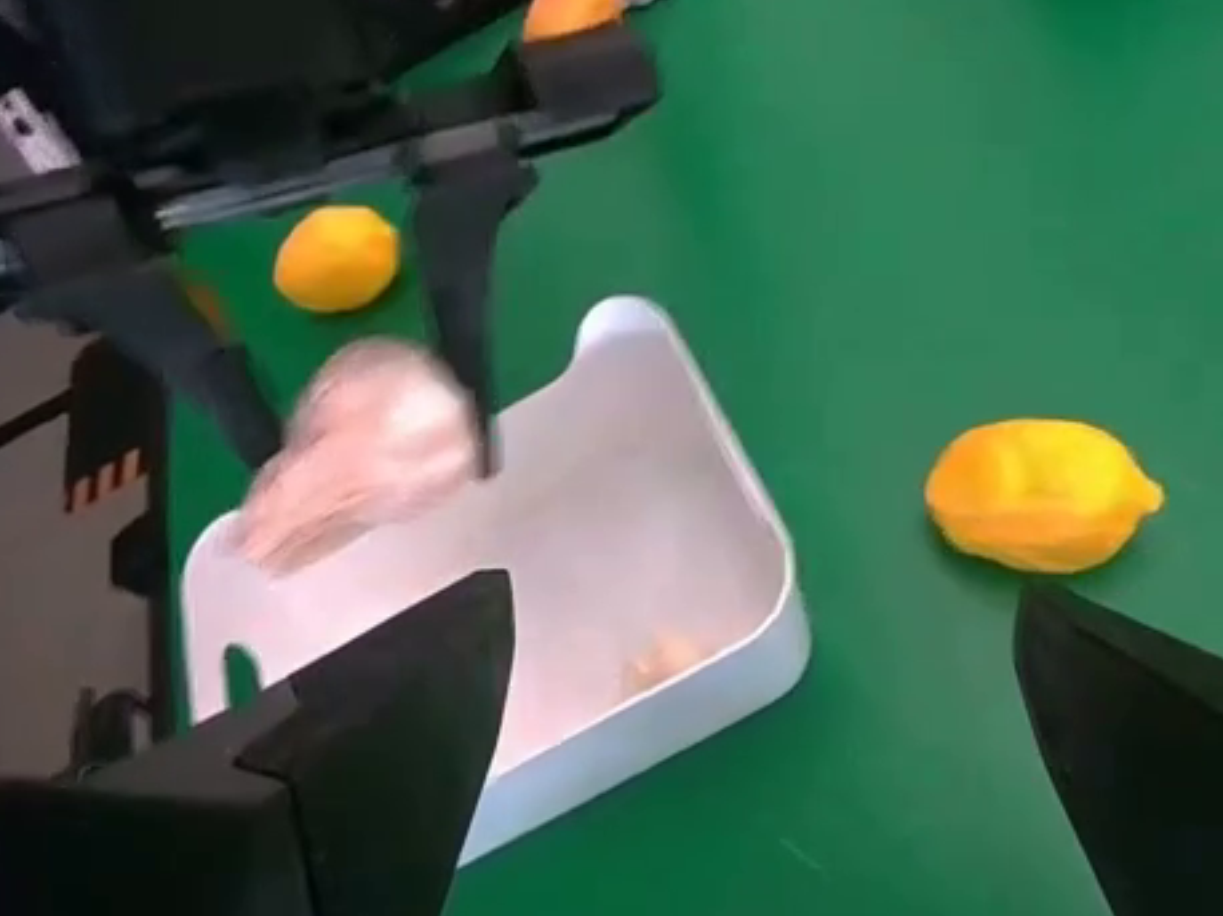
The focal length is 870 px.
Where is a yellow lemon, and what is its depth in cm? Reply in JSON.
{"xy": [1042, 495], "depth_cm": 26.4}
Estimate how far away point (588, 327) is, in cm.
31.4
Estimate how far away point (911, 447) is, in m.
0.332
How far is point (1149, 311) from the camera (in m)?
0.327
